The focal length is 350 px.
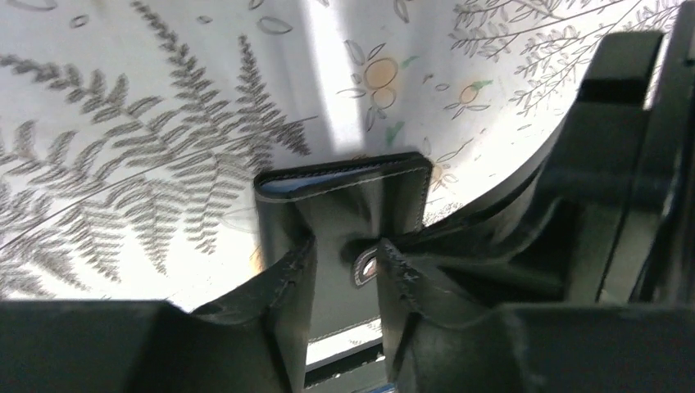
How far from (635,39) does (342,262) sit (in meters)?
0.124

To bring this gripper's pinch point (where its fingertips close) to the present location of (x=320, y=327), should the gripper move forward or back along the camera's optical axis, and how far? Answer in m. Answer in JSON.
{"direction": "forward", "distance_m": 0.037}

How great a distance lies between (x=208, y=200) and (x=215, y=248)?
1.08 inches

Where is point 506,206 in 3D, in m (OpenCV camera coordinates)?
(0.043, 0.002, 0.097)

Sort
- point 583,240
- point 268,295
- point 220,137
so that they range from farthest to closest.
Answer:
point 220,137 → point 268,295 → point 583,240

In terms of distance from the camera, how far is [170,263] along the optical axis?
0.153 meters

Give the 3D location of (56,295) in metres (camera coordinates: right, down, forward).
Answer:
(-0.120, 0.039, 0.144)

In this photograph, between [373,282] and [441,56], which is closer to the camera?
[441,56]

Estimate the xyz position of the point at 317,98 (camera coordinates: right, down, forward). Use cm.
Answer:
(-1.1, -3.7, 12.8)

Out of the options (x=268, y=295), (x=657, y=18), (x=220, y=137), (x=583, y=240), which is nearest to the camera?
(x=583, y=240)

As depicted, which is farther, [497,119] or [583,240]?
[497,119]

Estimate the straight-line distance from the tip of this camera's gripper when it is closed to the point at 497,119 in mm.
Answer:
91

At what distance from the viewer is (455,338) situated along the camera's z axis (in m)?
0.044

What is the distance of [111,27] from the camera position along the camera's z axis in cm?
9.5

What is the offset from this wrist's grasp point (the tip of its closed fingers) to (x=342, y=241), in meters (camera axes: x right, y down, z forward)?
(-0.001, -0.001, 0.003)

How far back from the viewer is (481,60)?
0.458 feet

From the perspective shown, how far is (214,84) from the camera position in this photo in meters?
0.113

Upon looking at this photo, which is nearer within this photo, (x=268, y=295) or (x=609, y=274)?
(x=609, y=274)

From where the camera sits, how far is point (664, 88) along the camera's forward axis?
5.9 cm

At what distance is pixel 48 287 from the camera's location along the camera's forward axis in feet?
0.462

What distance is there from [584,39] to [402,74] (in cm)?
8.5

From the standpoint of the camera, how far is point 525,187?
94mm

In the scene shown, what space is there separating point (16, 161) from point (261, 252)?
9.1 cm

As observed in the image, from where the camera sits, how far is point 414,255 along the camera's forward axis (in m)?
0.140

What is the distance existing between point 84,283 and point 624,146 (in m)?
0.183

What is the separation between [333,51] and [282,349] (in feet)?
0.306

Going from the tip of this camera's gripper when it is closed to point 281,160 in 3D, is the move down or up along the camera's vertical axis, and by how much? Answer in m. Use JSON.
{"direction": "up", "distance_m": 0.034}
